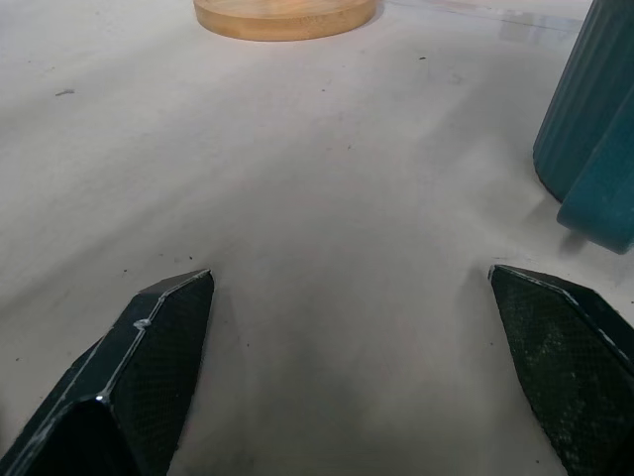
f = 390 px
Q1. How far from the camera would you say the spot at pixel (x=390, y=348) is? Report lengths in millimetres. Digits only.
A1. 93

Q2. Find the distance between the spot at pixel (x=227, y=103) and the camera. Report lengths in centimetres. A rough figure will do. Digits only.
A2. 17

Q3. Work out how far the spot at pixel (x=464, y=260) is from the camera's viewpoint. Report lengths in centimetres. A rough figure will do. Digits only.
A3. 11

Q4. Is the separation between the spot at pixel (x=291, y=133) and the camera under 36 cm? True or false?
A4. true

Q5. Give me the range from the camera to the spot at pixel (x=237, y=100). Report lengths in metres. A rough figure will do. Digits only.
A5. 0.18

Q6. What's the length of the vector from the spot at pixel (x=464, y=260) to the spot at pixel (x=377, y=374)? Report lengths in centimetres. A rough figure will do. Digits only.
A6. 4

